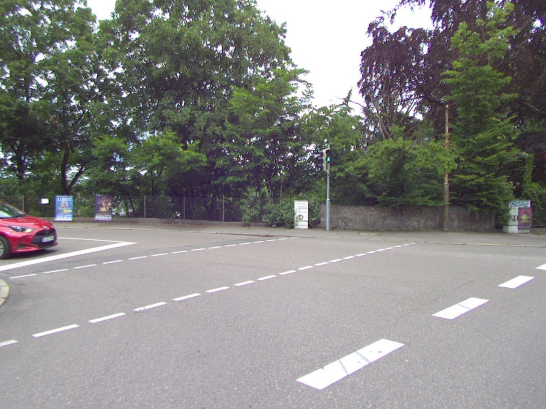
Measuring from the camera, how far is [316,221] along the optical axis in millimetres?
18228

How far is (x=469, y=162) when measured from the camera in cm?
1847

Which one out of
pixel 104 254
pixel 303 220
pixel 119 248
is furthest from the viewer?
pixel 303 220

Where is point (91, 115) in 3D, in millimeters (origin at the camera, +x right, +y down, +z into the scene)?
(-10765, -5091, 23854)

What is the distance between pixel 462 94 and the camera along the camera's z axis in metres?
18.7

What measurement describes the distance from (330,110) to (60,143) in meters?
14.3

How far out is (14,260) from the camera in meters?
9.87

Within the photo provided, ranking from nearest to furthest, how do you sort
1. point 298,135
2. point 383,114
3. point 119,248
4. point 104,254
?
1. point 104,254
2. point 119,248
3. point 298,135
4. point 383,114

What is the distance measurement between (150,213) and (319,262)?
13.6 meters

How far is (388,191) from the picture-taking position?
19112mm

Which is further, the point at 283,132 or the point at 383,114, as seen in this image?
the point at 383,114

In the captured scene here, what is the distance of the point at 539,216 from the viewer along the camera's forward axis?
66.0 feet

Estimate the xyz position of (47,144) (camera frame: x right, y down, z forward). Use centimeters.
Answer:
(-1201, -307, 2131)

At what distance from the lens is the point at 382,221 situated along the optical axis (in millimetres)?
18320

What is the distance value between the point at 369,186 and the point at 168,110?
927 cm

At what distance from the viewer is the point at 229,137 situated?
792 inches

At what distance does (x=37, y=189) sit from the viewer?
2178cm

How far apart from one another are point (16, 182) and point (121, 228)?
7.35 meters

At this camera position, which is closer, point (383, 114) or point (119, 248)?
point (119, 248)

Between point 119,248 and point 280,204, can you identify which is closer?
point 119,248

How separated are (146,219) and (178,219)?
1.63m

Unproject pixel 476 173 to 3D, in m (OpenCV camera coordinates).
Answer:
(8.28, -1.26, 18.11)

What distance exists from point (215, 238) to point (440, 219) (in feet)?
32.3
